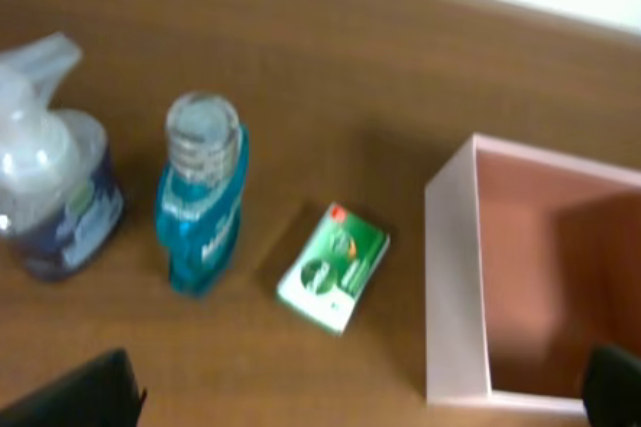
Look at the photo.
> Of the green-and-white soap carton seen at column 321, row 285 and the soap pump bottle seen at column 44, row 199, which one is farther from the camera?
green-and-white soap carton
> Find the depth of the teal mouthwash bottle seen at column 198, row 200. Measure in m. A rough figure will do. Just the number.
0.23
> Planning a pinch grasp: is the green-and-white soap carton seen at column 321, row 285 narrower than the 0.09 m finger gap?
yes
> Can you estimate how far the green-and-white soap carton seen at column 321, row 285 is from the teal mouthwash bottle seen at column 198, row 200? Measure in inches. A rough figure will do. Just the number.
5
